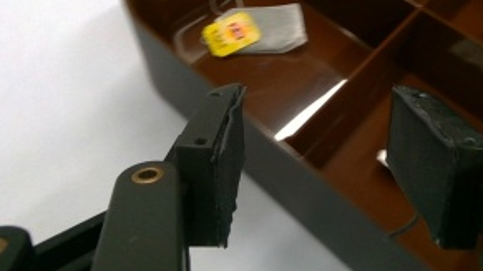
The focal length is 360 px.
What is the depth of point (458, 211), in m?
0.07
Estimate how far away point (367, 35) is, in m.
0.25
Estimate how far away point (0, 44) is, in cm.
22.5
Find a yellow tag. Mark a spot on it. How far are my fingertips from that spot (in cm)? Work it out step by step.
Where the fingertips would meet: pixel (316, 117), depth: about 11.4 cm
Yellow tag: pixel (233, 32), depth: about 23.5 cm
Ahead = object depth - fingertip depth = 23.5 - 11.4 = 12.1 cm
Right of the fingertips: about -4.4 cm
Down from the fingertips: about -4.7 cm
Distance = sqrt(ahead^2 + right^2 + down^2) = sqrt(12.1^2 + (-4.4)^2 + (-4.7)^2) = 13.7 cm
